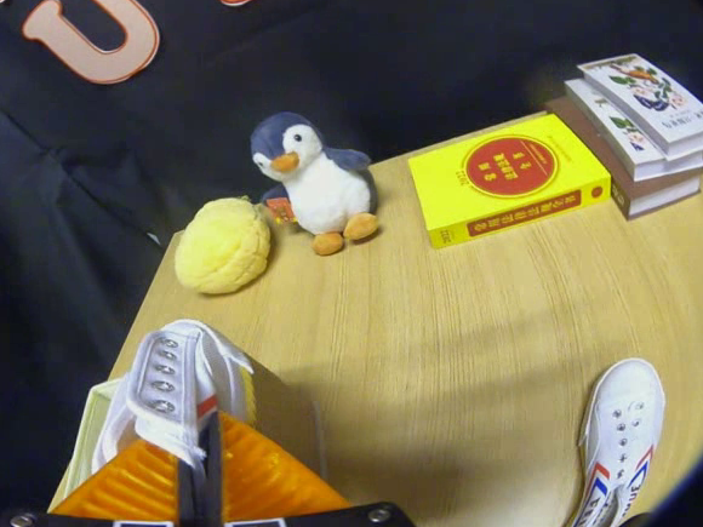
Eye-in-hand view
<question>What's the depth to the point at (x=406, y=422), in centimetres? Roughly is fine. Answer in JSON.</question>
<answer>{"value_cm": 37}</answer>
<question>What's the depth to the point at (x=154, y=327), in centimetres? Roughly is fine. Answer in JSON.</question>
<answer>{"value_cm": 62}</answer>
<question>What's the depth to the point at (x=390, y=309), in centimetres? Roughly is fine. Answer in JSON.</question>
<answer>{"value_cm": 49}</answer>
<question>What's the depth to the point at (x=453, y=107), in centimetres? Roughly is fine. Answer in JSON.</question>
<answer>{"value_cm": 69}</answer>
